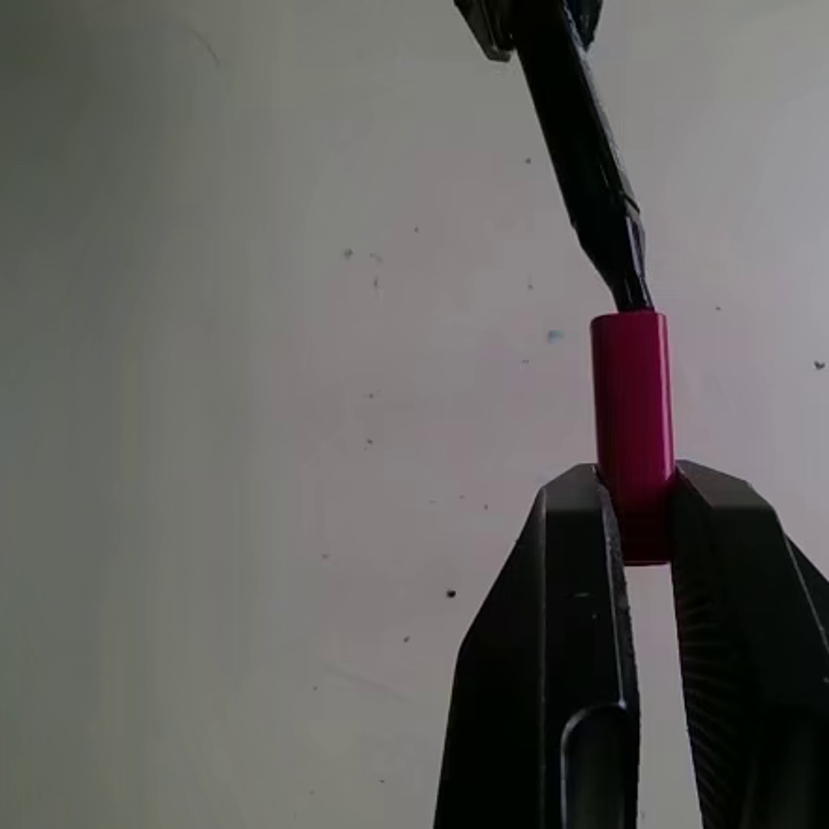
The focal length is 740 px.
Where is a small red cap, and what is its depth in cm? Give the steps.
Position in the image: (631, 428)
Endpoints: (628, 311), (641, 564)
Size in pixels = sqrt((641 - 628)^2 + (564 - 311)^2) = 253 px
Physical size ≈ 3.4 cm
Distance = focal length * physical size / size in pixels = 740 * 3.4 / 253 = 9.9 cm
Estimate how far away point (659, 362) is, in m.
0.100
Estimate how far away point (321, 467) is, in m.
0.163
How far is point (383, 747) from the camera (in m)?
0.145
